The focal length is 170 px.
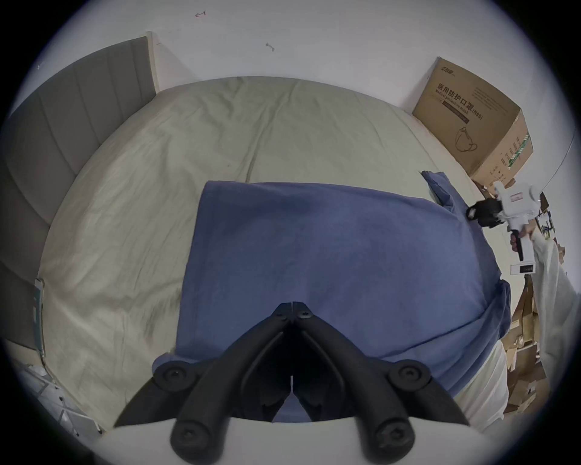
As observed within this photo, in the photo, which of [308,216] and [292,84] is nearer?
[308,216]

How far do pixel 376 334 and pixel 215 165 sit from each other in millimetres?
307

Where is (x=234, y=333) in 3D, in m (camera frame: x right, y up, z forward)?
(-0.049, -0.087, 0.128)

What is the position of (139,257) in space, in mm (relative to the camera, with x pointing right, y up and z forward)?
(-179, -29, 151)

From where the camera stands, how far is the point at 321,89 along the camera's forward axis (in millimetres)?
549

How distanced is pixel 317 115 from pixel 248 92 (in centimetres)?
26.3

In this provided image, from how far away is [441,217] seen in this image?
0.25 metres

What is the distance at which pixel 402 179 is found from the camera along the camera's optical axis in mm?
295

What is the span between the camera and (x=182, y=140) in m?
0.26

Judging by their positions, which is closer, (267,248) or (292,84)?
(267,248)

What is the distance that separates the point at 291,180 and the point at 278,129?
0.15 meters

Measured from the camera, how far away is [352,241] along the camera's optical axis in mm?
190

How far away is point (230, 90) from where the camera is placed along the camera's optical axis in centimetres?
43.8

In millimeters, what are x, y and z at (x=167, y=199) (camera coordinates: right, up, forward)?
(-169, 47, 195)

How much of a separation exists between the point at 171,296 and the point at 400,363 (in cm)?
19.0

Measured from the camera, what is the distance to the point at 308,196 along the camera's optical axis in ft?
0.71

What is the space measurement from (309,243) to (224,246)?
88mm

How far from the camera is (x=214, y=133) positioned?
28.1cm

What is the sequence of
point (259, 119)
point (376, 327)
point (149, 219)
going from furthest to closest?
point (259, 119)
point (149, 219)
point (376, 327)

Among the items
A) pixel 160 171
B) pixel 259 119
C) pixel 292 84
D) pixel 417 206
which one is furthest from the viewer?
pixel 292 84

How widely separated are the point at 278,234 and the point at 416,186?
321 millimetres

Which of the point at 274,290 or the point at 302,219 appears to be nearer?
the point at 274,290

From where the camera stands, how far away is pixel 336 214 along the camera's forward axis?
20.1 cm
